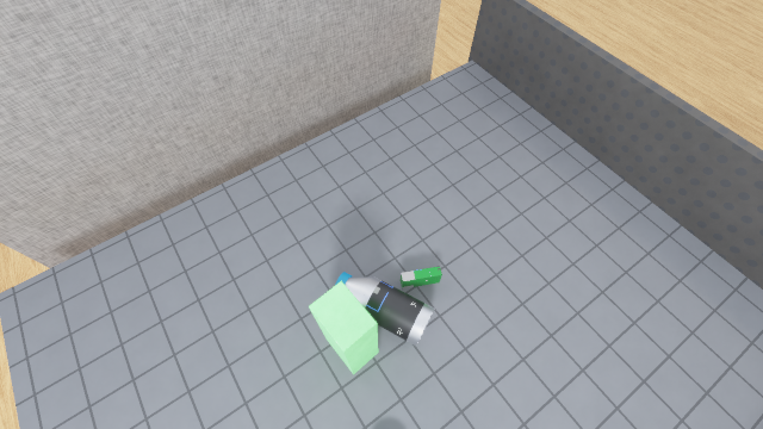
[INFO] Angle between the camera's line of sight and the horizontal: 59 deg
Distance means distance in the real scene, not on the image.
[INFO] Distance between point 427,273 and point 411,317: 8.2 cm
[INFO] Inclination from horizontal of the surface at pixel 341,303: 0 deg
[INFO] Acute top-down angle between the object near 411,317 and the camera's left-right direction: 29 deg
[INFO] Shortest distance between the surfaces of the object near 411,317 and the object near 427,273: 1.4 cm
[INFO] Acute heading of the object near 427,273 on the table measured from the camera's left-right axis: 10 deg
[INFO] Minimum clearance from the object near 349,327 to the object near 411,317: 0.7 cm
